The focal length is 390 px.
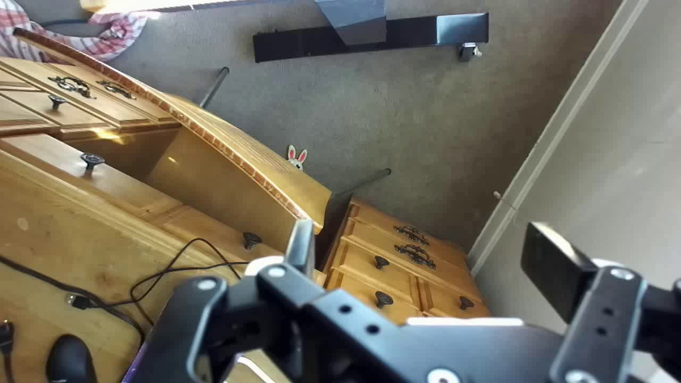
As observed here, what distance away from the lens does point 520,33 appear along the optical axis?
3.496ft

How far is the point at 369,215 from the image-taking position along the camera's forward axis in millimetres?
1107

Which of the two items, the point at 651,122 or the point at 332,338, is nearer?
the point at 332,338

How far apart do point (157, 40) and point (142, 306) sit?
3.149 ft

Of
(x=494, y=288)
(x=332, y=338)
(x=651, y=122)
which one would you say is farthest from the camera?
(x=494, y=288)

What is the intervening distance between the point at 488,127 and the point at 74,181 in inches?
39.86

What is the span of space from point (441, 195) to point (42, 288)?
0.984 metres

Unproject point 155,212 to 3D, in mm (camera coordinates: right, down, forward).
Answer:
(-269, 28, 559)

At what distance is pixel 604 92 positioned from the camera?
935 mm

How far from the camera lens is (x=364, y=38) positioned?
3.175ft

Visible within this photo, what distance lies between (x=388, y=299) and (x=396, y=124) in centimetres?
66.0

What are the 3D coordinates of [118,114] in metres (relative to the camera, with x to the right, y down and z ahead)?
(-0.516, -0.181, 0.899)

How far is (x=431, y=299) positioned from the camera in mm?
729

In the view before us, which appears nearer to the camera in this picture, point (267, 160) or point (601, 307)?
point (601, 307)

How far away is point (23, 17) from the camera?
1104 mm

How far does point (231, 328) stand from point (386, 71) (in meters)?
1.108

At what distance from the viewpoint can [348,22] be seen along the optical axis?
899mm

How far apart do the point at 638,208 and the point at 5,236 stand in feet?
3.172

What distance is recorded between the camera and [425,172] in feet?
3.910

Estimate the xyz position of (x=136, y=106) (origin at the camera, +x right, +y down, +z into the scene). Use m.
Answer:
(-0.537, -0.226, 1.017)

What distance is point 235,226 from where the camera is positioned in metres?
0.821

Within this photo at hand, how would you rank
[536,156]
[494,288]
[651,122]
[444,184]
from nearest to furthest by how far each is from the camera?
1. [651,122]
2. [494,288]
3. [536,156]
4. [444,184]
